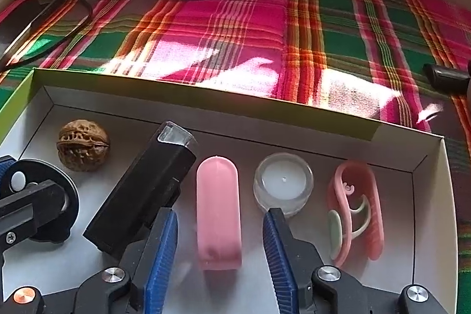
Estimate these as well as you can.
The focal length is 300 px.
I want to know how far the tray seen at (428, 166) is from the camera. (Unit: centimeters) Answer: 12.8cm
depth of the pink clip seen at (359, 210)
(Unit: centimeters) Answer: 12.3cm
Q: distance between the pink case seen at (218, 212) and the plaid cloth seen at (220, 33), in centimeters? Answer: 16.2cm
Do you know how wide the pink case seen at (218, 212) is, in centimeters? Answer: 1.8cm
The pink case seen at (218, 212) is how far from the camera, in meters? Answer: 0.119m
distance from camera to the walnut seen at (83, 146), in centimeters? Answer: 14.3cm
